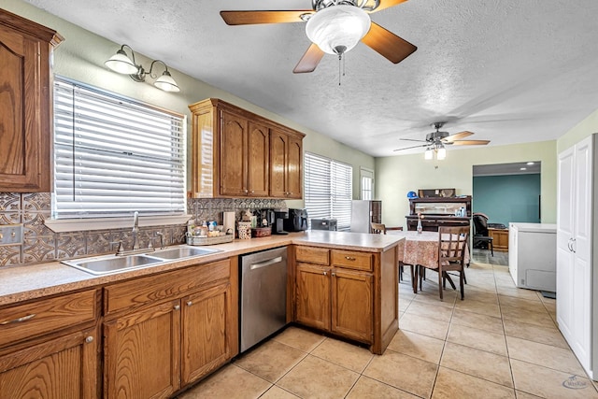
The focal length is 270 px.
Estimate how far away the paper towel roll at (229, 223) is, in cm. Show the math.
Opposite edges: (229, 211), (229, 234)
Physical size ≈ 24.2 cm
Apparent size = 234 − 211 = 23 px
Distance = focal length × physical size ÷ apparent size = 270 × 24.2 ÷ 23 = 284.1 cm
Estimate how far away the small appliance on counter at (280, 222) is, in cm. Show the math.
Opposite edges: (280, 210), (280, 234)
Physical size ≈ 29.9 cm
Apparent size = 234 − 210 = 24 px
Distance = focal length × physical size ÷ apparent size = 270 × 29.9 ÷ 24 = 336.4 cm
